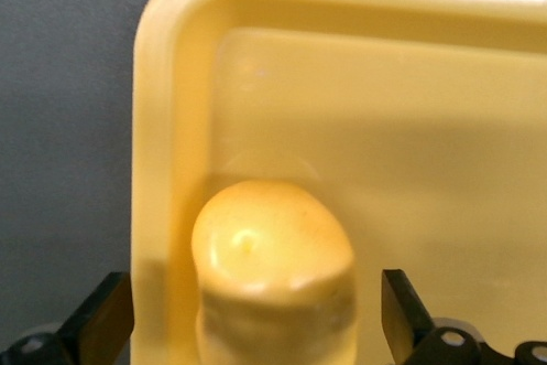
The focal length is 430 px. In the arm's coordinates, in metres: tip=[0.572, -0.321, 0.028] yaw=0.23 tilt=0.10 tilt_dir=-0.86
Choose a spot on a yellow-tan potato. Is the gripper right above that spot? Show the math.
Yellow-tan potato: at (272, 276)
Going straight down, the gripper lands at: (258, 298)
Offset right in the image ≈ 0.006 m
Offset up in the image ≈ 0.016 m
Image right, in the arm's axes = (cos(yaw), sin(yaw)) = (cos(0.23), sin(0.23)) = (0.974, 0.228)
Image up, in the arm's axes = (-sin(yaw), cos(yaw)) = (-0.228, 0.974)
Move = offset right · image right + offset up · image up = 0.006 · (0.974, 0.228) + 0.016 · (-0.228, 0.974) = (0.002, 0.017) m
New position = tip + move = (0.572, -0.321) + (0.002, 0.017) = (0.574, -0.304) m
Length of the move = √(0.002² + 0.017²) = 0.017 m
Lined up (within 0.02 m)? 0.017 < 0.02, so yes
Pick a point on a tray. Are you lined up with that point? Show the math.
Tray: at (436, 142)
Going straight down, the gripper lands at: (258, 298)
Offset right in the image ≈ 0.080 m
Offset up in the image ≈ 0.052 m
Image right, in the arm's axes = (cos(yaw), sin(yaw)) = (cos(0.23), sin(0.23)) = (0.974, 0.228)
Image up, in the arm's axes = (-sin(yaw), cos(yaw)) = (-0.228, 0.974)
Move = offset right · image right + offset up · image up = 0.080 · (0.974, 0.228) + 0.052 · (-0.228, 0.974) = (0.066, 0.069) m
New position = tip + move = (0.572, -0.321) + (0.066, 0.069) = (0.638, -0.252) m
Length of the move = √(0.066² + 0.069²) = 0.095 m
Lined up (within 0.02 m)? 0.095 ≥ 0.02, so no
